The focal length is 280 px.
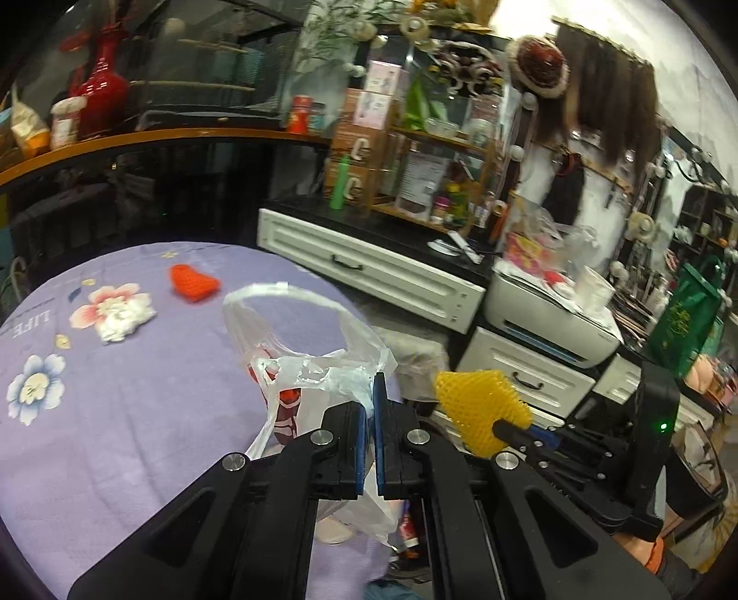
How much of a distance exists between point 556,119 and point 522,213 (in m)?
0.40

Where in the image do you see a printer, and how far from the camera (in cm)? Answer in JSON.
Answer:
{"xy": [548, 319], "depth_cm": 60.5}

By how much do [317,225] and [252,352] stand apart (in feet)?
2.44

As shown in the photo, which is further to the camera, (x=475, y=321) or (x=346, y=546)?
(x=475, y=321)

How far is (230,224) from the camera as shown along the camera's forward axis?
1.47 metres

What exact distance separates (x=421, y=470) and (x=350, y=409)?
1.37 inches

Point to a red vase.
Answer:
(103,88)

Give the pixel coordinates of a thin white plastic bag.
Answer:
(313, 364)

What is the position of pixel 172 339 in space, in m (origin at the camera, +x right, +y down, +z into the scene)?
(-0.272, 0.042, 0.319)

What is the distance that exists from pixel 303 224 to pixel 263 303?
1.632 feet

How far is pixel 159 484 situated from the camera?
16.4 cm

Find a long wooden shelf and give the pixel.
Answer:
[152, 137]

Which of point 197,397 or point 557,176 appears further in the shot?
point 557,176

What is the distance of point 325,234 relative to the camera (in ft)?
2.74

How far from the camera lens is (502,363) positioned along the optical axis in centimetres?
75.0

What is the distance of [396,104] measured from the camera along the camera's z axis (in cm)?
76.5

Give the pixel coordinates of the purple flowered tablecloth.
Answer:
(116, 438)

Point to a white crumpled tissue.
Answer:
(124,319)

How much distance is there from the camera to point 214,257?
1.753 feet

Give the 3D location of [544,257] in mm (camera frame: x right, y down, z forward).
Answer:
(468, -140, 652)

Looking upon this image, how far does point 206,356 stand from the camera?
0.32 meters

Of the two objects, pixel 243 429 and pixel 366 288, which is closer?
pixel 243 429

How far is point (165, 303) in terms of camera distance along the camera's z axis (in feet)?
1.23
